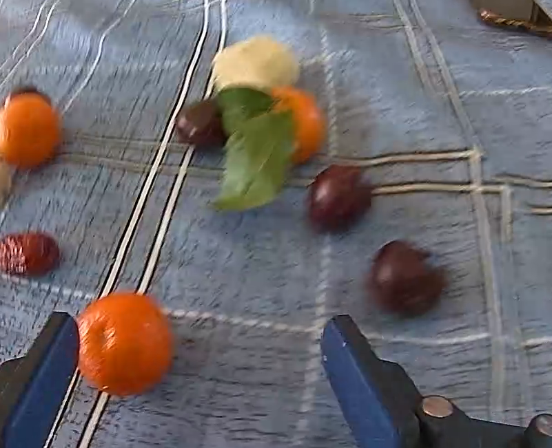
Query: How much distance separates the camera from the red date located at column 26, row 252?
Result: 6.0 in.
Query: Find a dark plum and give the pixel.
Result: column 198, row 123
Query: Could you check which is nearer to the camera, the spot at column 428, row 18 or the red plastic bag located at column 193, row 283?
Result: Not in the image.
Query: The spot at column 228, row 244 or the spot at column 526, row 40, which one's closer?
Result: The spot at column 228, row 244.
